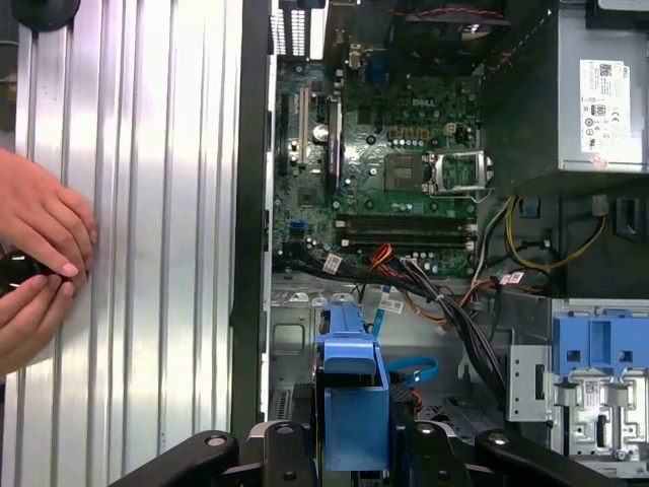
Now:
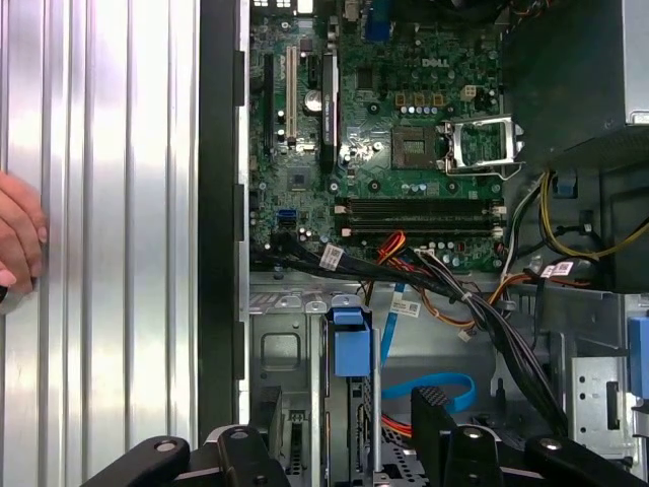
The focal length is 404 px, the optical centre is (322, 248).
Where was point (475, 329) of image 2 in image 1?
[448, 325]
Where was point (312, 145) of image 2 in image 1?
[319, 169]
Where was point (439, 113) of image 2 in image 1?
[425, 145]
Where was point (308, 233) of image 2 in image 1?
[314, 242]
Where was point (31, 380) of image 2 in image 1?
[83, 357]
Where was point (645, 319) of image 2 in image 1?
[566, 317]
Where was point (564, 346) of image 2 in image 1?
[514, 339]
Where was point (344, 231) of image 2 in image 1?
[343, 242]
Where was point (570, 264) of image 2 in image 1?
[521, 274]
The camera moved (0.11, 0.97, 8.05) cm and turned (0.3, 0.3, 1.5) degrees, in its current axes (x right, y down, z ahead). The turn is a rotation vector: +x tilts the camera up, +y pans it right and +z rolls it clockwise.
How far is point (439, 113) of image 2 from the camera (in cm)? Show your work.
In image 1: (425, 145)
Lens distortion: small
Corrected for the turn = (425, 145) rotated by (-0.3, -0.3, -1.5) degrees = (420, 145)
Disparity in y = 145 − 113 = 32 px
Pixels from centre = 145 − 248 = -103 px
Depth = (focal length × move down − pixels from centre × move ahead) ÷ disparity = (404 × 0.97 − (-103) × 8.05) ÷ 32 = (391.88 − (-829.15)) ÷ 32 = 1221.03 ÷ 32 = 38.2 cm
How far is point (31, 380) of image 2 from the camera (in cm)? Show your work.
In image 1: (83, 357)
Lens distortion: small
Corrected for the turn = (83, 357) rotated by (-0.3, -0.3, -1.5) degrees = (83, 366)
Disparity in x = 83 − 31 = 52 px
Pixels from centre = 83 − 322 = -239 px
Depth = (focal length × move right − pixels from centre × move ahead) ÷ disparity = (404 × 0.11 − (-239) × 8.05) ÷ 52 = (44.44 − (-1923.95)) ÷ 52 = 1968.39 ÷ 52 = 37.9 cm
